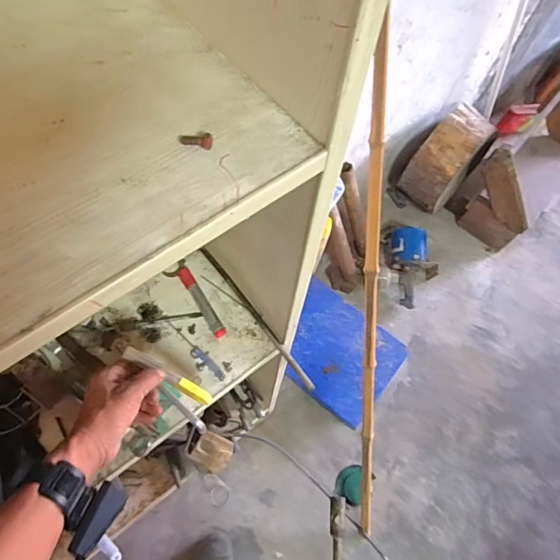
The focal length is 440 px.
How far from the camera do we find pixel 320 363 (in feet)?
4.550

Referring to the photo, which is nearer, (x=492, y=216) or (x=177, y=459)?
(x=177, y=459)

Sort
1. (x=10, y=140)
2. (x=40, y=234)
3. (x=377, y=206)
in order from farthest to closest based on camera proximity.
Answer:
1. (x=377, y=206)
2. (x=10, y=140)
3. (x=40, y=234)

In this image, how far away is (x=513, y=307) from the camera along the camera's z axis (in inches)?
69.41

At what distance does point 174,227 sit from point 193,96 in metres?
0.110

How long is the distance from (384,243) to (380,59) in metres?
1.279

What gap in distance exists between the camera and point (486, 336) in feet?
5.469

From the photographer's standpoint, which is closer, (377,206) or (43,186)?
(43,186)

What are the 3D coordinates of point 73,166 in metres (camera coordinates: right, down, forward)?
(-0.135, -0.074, 0.275)

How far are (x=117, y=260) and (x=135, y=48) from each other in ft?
0.604

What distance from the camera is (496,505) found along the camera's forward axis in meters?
1.426

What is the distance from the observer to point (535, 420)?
5.081 feet

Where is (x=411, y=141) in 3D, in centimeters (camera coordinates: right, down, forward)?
(50.4, -53.5, 170.8)

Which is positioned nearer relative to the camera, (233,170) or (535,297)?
(233,170)

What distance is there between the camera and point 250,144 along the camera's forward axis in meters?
0.292

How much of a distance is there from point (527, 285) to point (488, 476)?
770mm

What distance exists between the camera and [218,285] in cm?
74.3

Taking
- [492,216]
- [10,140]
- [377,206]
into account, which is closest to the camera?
[10,140]

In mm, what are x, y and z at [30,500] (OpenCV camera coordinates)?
(-239, 210, 409)

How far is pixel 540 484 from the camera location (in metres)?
1.471

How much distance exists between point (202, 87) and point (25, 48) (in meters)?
0.146

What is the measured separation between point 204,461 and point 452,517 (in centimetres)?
78.9

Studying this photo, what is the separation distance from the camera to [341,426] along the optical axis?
4.752 feet
